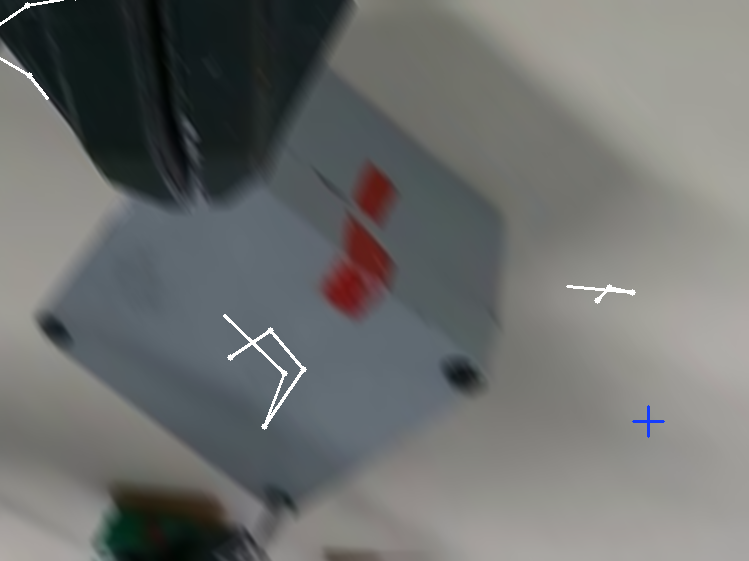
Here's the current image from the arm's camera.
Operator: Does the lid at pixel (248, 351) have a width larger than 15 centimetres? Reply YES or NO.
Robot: NO
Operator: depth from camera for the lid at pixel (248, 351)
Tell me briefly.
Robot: About 16.9 centimetres.
